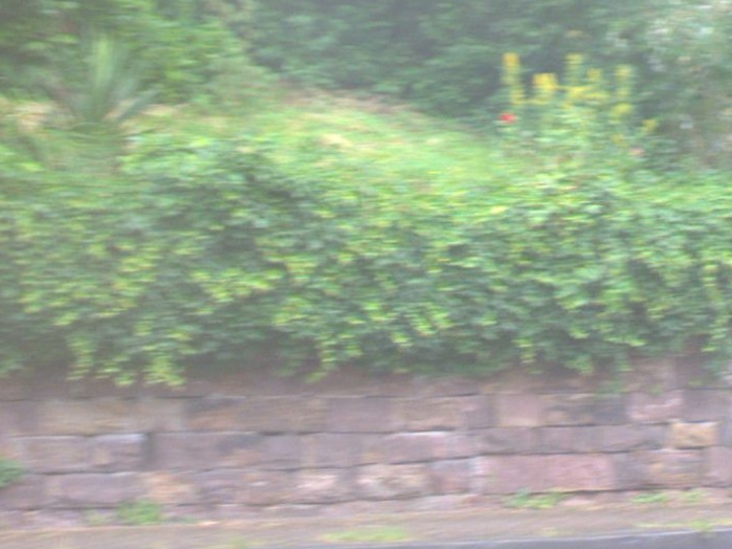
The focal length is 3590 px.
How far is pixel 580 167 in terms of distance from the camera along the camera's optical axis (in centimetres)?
2328

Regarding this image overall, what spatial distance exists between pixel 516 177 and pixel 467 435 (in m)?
2.55

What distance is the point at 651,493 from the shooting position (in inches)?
919

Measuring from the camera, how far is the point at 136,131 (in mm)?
22803

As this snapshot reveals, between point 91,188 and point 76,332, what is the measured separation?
2.83 ft

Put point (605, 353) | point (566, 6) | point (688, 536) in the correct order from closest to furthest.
1. point (688, 536)
2. point (605, 353)
3. point (566, 6)

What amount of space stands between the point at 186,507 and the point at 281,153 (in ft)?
7.23

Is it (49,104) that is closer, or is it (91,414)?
(91,414)

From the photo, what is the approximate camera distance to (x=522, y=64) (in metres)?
27.8

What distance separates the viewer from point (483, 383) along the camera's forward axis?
22.7m

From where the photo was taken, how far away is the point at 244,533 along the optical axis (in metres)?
21.5

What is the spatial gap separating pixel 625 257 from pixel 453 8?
20.9 feet

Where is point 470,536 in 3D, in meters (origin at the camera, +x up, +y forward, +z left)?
(-1.49, 20.50, -0.60)

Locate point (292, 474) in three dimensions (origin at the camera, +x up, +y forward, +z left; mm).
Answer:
(-1227, 22174, 450)

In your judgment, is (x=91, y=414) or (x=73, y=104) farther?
(x=73, y=104)

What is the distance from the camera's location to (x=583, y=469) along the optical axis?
23129mm

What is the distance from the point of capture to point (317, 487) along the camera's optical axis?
2221 cm

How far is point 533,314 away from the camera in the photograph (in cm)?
2266

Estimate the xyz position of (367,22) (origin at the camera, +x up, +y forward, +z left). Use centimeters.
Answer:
(194, 2790, -1)

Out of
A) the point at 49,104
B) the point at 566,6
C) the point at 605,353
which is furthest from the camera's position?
the point at 566,6

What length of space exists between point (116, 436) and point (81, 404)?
29 centimetres

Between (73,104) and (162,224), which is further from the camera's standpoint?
(73,104)

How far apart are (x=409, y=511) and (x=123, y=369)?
2.20 m
